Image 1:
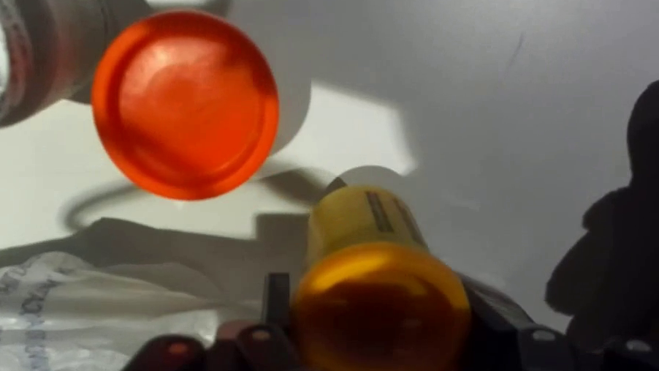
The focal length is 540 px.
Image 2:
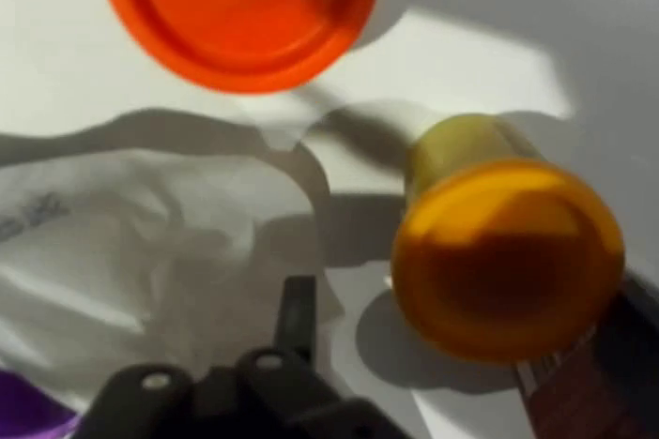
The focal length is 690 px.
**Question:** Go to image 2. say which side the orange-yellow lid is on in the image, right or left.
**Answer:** right

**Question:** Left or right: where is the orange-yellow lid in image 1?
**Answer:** left

